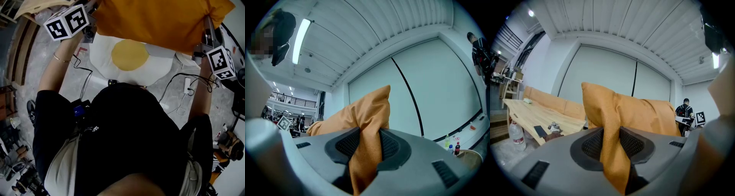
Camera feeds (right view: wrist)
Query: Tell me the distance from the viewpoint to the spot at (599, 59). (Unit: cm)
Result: 131.4
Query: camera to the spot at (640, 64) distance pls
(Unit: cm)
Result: 150.8
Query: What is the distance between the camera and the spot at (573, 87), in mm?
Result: 1172
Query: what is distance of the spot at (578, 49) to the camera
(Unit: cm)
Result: 123.2
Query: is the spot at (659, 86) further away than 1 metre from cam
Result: Yep.
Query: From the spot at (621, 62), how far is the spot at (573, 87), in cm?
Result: 138.6
